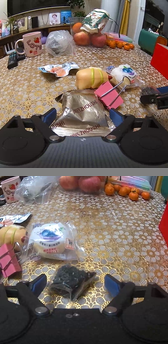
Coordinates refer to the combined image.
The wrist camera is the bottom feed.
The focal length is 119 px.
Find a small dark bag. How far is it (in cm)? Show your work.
Pixel: (71, 282)
Edges: (55, 273), (86, 287)
Size in the image = √((86 − 55)² + (287 − 273)²) = 34 px
True size ≈ 4.5 cm
Distance = focal length × true size / size in the image = 119 × 4.5 / 34 = 15.8 cm
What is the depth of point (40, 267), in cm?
19.3
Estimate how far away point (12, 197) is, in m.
0.388
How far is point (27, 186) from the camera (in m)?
0.328
